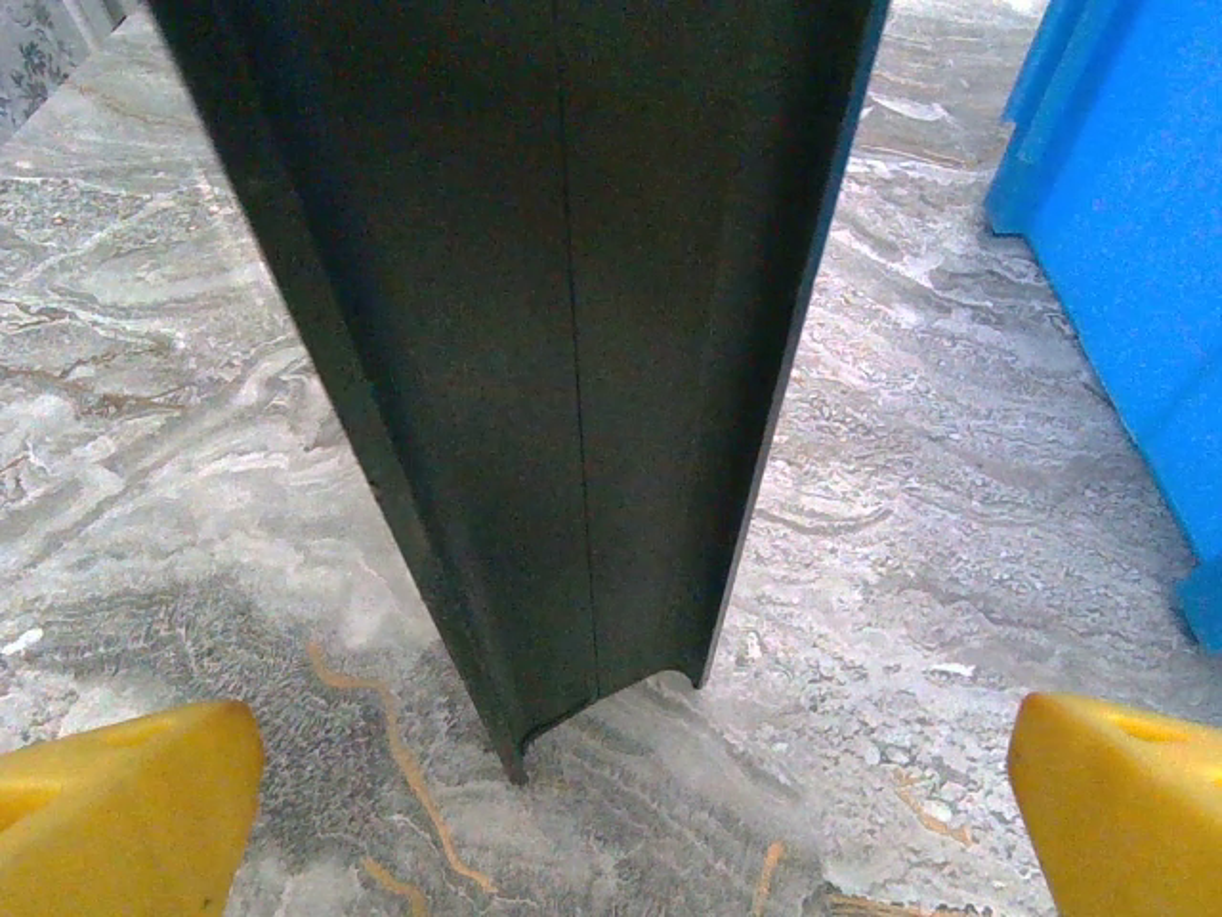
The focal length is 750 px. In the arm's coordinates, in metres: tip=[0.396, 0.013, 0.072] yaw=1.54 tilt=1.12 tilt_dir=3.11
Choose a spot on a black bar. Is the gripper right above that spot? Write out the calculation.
Black bar: at (554, 287)
Spot straight below the gripper: (627, 840)
Offset right in the image ≈ -0.007 m
Offset up in the image ≈ 0.019 m
Image right, in the arm's axes = (cos(yaw), sin(yaw)) = (cos(1.54), sin(1.54)) = (0.031, 1.000)
Image up, in the arm's axes = (-sin(yaw), cos(yaw)) = (-1.000, 0.031)
Move = offset right * image right + offset up * image up = -0.007 * (0.031, 1.000) + 0.019 * (-1.000, 0.031) = (-0.019, -0.006) m
Target = tip + move = (0.396, 0.013) + (-0.019, -0.006) = (0.377, 0.007) m
Length of the move = sqrt((-0.019)^2 + (-0.006)^2) = 0.01992 m
Lined up (within 0.02 m)? 0.01992 < 0.02, so yes
